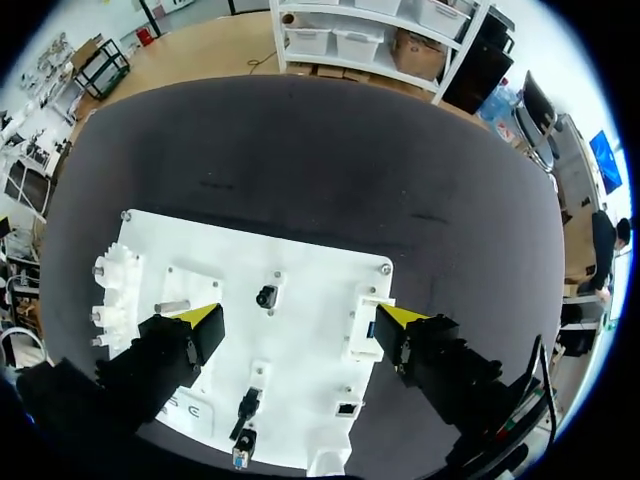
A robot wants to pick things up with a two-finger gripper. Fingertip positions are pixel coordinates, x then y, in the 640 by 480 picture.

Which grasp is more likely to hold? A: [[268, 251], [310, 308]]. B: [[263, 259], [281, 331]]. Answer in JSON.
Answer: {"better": "B", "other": "slips"}

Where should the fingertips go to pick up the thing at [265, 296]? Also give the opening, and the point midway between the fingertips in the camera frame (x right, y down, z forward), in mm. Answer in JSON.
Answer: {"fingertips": [[251, 289], [291, 299]], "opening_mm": 30, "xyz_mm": [-27, 45, 148]}

